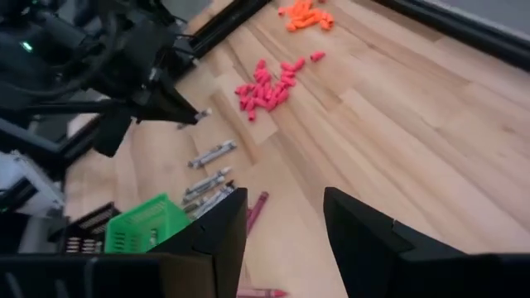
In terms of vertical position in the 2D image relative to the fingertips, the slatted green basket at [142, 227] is further down.
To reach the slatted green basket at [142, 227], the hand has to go left.
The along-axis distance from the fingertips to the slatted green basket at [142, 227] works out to 25 cm.
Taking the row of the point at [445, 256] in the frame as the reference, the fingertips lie above it.
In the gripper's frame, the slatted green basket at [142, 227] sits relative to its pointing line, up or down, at 20 cm down.
